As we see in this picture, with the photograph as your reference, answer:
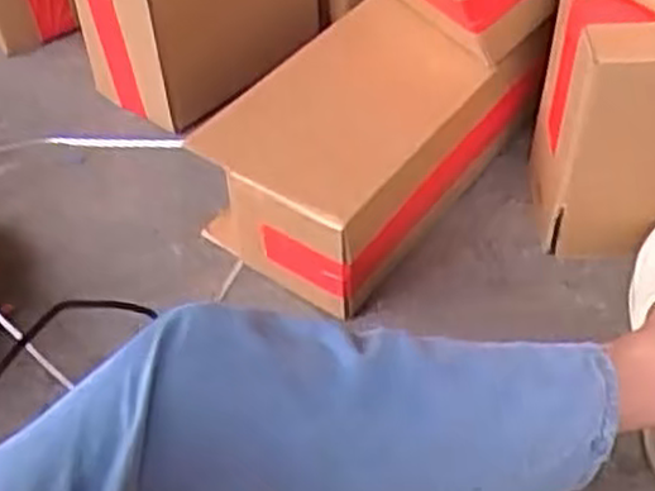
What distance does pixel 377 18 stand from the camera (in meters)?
0.999

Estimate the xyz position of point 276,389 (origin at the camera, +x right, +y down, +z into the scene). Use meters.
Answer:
(-0.031, 0.086, 0.572)

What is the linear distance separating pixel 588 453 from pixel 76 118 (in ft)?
2.367

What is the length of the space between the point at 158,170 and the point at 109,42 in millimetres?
157

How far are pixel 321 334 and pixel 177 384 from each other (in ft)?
0.377

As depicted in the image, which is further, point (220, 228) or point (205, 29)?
point (205, 29)

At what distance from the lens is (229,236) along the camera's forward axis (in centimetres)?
94.9

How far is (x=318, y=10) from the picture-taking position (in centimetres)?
117.1

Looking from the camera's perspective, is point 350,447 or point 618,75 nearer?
point 350,447

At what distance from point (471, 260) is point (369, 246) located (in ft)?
0.512

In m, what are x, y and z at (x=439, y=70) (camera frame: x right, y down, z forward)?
(0.111, -0.174, 0.913)

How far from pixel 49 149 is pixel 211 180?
219mm

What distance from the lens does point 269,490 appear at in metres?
0.557

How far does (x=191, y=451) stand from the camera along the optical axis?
0.533 m

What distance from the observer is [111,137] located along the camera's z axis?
3.520 ft

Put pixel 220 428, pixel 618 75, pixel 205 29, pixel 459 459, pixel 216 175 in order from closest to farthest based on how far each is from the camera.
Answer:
pixel 220 428 → pixel 459 459 → pixel 618 75 → pixel 216 175 → pixel 205 29

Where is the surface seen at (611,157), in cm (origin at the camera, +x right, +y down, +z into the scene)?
(27.2, -8.5, 89.0)

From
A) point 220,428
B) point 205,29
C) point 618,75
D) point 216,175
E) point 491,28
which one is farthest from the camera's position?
point 205,29

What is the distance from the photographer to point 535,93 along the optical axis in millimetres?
1006

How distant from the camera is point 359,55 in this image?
0.958 metres

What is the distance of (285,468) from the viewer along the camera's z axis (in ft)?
1.859

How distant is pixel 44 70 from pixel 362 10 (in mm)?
430

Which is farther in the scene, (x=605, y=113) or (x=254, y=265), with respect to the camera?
(x=254, y=265)
